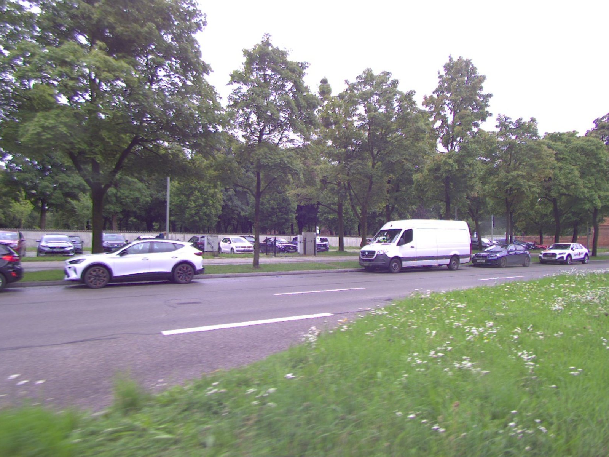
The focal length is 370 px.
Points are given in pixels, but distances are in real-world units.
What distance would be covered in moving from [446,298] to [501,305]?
1073 mm

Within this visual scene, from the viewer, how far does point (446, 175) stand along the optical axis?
974 inches

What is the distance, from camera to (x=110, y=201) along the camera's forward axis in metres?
53.0

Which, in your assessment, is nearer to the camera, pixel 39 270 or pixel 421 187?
pixel 39 270

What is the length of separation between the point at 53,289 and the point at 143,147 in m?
6.82

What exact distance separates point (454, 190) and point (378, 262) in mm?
9571

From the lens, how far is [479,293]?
810cm

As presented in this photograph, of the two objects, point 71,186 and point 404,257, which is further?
point 71,186

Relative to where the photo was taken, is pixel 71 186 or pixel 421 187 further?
pixel 71 186

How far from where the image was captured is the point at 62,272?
13.5 m

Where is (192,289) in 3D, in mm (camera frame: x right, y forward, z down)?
(-3168, 10510, 1655)

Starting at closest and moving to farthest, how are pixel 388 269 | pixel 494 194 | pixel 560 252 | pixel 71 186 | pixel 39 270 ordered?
pixel 39 270
pixel 388 269
pixel 560 252
pixel 494 194
pixel 71 186

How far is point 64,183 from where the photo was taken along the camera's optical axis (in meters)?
47.6

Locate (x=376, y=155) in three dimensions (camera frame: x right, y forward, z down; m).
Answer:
(3.84, 20.15, -3.71)

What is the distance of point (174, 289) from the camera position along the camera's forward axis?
10.4 metres

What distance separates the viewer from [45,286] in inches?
450

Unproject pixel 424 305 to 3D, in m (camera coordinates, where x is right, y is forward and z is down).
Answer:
(2.06, 6.52, 1.27)

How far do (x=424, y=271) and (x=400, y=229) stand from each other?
7.60ft

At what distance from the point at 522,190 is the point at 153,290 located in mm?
28776

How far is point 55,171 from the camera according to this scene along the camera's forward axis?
44441mm

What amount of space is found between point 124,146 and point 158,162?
9.26 feet

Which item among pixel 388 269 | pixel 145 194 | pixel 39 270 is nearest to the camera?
pixel 39 270

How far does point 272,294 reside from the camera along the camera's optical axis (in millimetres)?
9532
